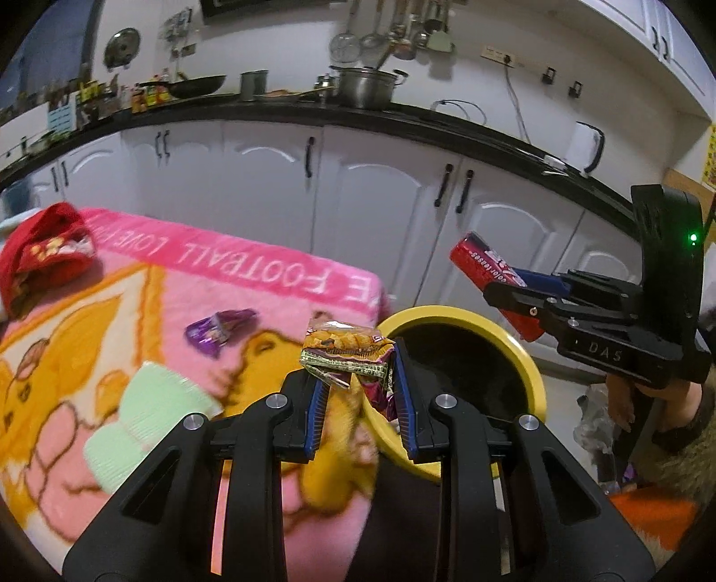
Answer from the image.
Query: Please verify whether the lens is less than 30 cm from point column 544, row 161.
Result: Nope
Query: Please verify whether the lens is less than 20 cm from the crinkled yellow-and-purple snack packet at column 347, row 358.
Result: Yep
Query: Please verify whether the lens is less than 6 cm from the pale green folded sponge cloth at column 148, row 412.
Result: Nope
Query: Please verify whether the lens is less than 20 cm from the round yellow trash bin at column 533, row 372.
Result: Nope
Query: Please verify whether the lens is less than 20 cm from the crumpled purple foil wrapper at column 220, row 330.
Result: Nope
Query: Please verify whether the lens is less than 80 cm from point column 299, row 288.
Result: Yep
